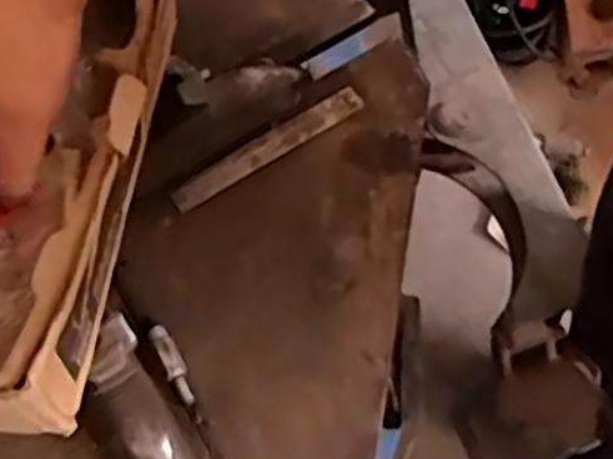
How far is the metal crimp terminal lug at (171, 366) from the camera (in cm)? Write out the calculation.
Endpoints: (155, 325), (190, 407)
Actual span ≈ 5.6 cm
Apparent span = √((190 - 155)² + (407 - 325)²) = 89 px
Focal length ≈ 880 px
Depth = focal length · actual span / apparent span = 880 · 5.6 / 89 = 55.4 cm
